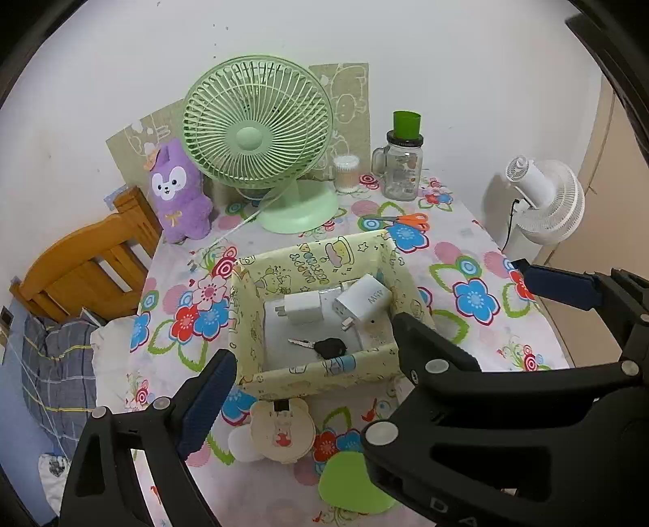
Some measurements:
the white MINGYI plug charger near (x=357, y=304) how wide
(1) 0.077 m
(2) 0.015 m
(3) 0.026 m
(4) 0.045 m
4
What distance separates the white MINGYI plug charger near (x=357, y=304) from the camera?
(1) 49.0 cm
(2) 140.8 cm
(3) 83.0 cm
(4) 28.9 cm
4
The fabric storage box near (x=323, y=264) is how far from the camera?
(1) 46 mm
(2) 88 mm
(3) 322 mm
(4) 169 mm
3
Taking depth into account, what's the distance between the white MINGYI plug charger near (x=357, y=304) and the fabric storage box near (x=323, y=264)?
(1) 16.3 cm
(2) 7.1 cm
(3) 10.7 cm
2
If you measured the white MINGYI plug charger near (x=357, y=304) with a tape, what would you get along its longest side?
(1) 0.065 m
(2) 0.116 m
1
